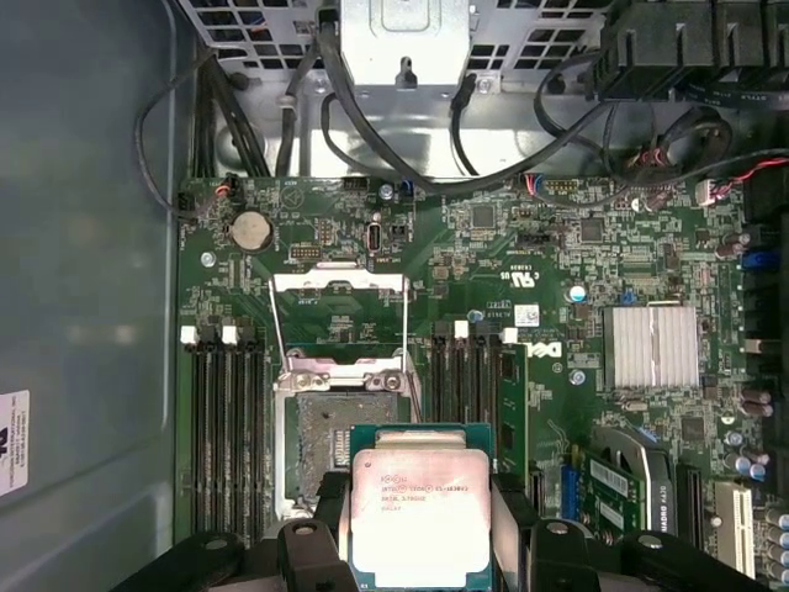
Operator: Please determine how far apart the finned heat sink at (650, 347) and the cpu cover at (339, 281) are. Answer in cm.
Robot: 16.3
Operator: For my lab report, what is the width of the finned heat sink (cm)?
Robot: 4.6
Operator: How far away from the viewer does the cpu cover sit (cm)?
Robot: 25.8
